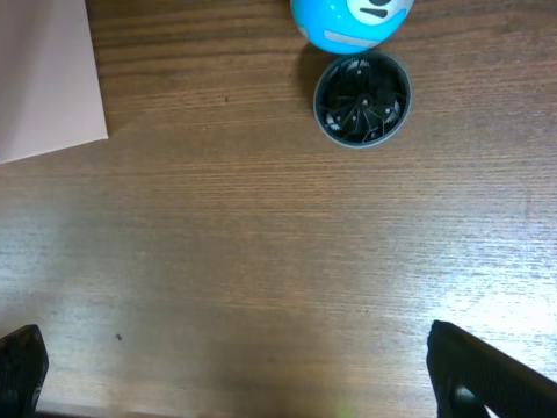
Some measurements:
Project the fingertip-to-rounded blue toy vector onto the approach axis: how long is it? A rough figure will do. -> It's 122 millimeters.
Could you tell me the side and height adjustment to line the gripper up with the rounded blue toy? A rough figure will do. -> Just 54 millimeters right and 76 millimeters up.
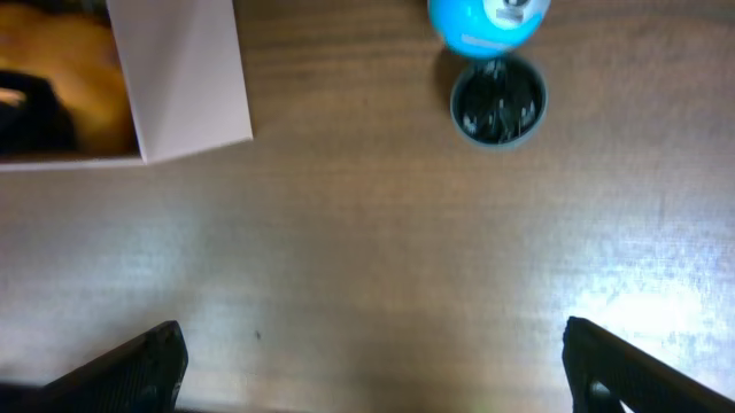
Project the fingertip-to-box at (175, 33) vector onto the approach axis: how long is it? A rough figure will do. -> It's 150 millimeters.
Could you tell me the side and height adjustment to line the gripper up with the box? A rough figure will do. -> Just 104 millimeters left and 73 millimeters up.
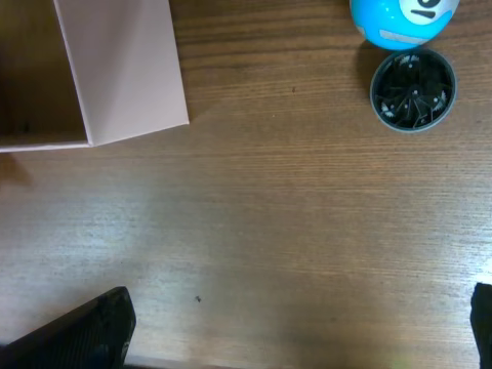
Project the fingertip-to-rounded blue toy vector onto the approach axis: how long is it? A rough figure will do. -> It's 123 millimeters.
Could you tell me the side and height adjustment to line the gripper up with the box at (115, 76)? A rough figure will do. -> Just 106 millimeters left and 48 millimeters up.
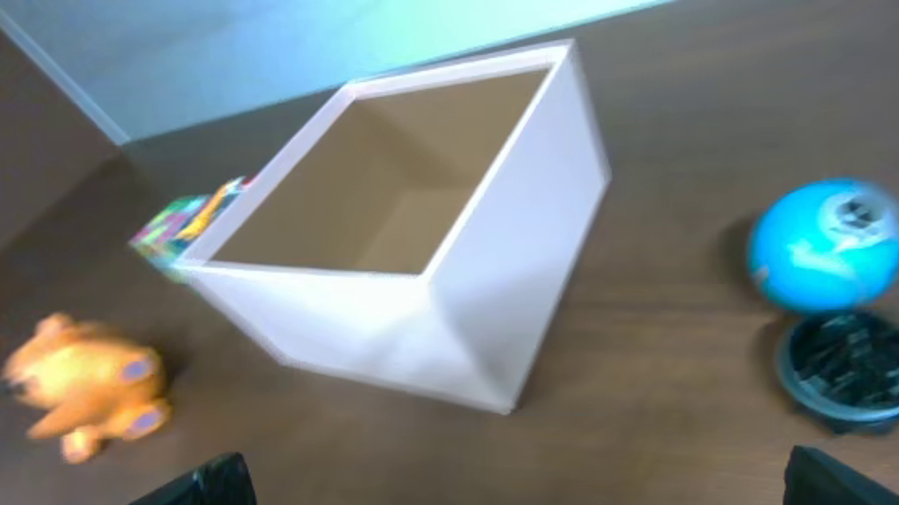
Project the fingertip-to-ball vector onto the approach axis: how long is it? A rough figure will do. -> It's 132 millimeters.
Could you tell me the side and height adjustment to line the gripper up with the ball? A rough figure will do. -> Just 133 millimeters right and 1 millimeter up.
